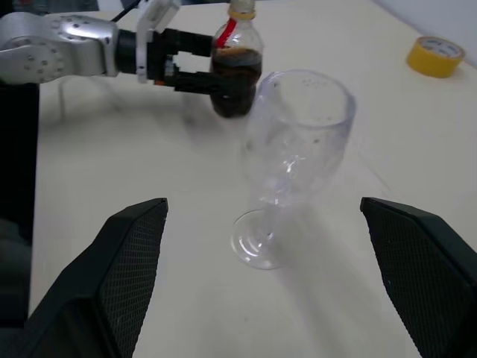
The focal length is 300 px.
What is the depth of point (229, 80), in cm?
37.0
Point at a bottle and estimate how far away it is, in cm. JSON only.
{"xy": [237, 48], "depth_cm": 34.5}
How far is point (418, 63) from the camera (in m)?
0.569
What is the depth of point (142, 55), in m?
0.337
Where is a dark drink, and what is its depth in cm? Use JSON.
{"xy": [232, 63], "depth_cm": 35.4}
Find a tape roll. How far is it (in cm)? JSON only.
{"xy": [434, 56], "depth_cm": 54.7}
